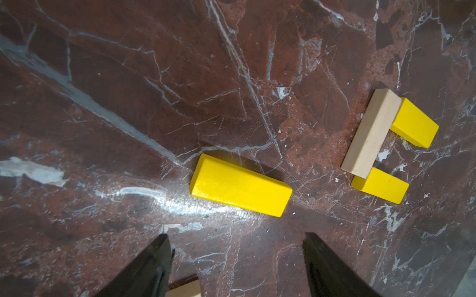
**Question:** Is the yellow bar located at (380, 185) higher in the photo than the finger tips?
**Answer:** yes

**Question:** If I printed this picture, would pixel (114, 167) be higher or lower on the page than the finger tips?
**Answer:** higher

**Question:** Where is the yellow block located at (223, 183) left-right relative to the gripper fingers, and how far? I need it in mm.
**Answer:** left: 11 mm

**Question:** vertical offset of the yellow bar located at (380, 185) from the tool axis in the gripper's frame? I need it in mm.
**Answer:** down: 42 mm

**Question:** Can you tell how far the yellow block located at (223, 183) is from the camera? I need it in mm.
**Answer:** 132 mm

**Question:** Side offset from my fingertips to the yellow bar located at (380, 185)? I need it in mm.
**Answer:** right: 176 mm

